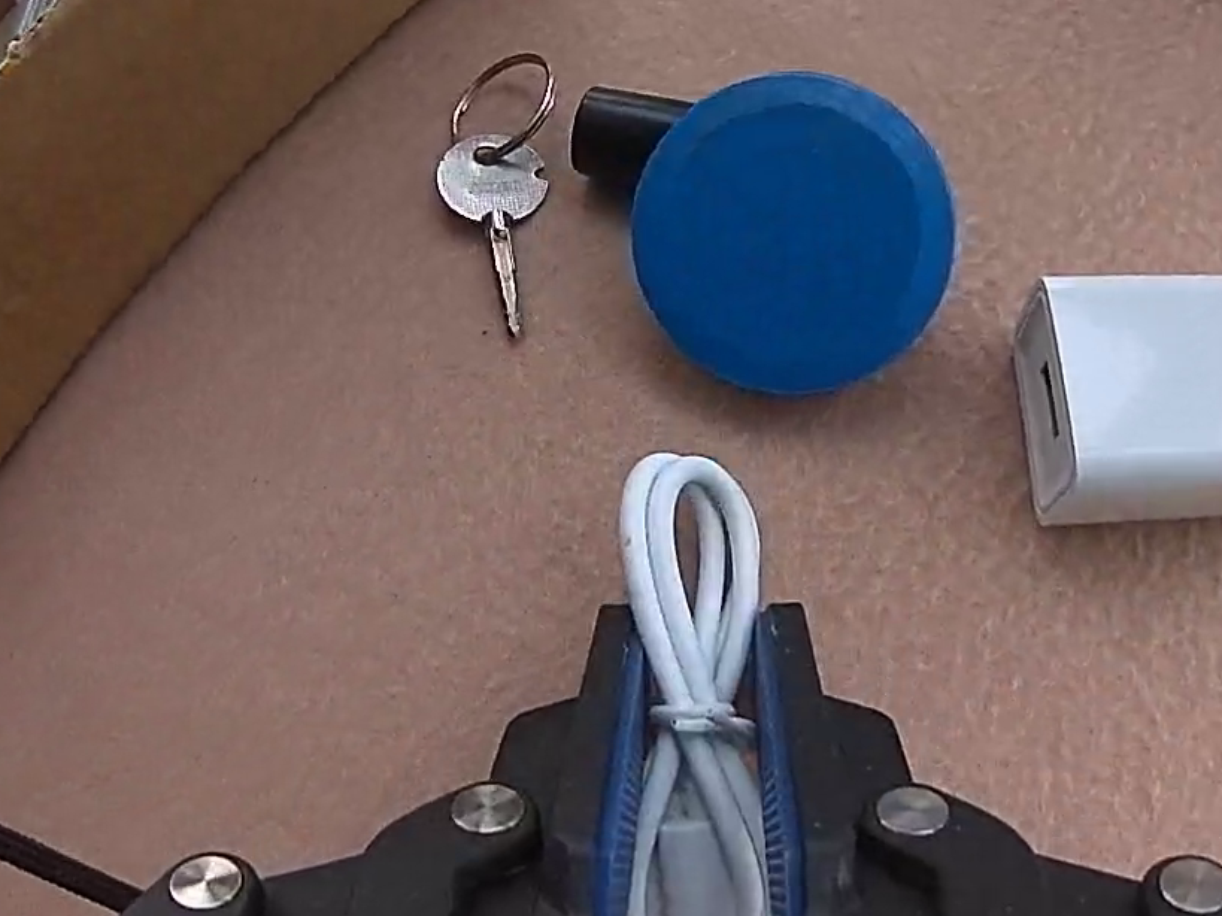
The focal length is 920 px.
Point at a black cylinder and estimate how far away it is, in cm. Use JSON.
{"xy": [621, 132], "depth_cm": 15.4}
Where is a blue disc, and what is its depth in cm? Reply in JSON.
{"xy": [790, 249], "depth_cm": 13.1}
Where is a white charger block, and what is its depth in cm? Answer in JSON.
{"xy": [1177, 399], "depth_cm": 11.8}
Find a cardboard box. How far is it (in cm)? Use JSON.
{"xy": [127, 136], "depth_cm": 13.8}
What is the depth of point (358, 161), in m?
0.174
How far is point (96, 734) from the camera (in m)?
0.129
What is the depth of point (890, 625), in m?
0.131
